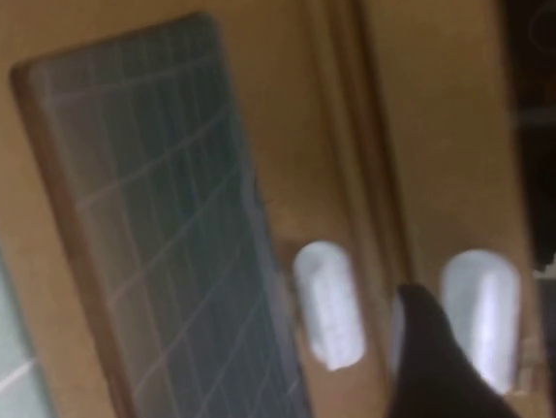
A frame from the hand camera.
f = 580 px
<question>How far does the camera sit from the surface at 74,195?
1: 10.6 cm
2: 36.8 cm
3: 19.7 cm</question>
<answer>3</answer>
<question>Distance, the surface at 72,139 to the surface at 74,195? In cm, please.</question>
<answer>1.9 cm.</answer>
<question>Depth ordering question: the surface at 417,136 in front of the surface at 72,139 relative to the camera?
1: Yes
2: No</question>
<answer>1</answer>
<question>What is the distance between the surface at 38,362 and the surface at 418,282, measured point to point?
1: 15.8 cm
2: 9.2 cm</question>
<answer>1</answer>
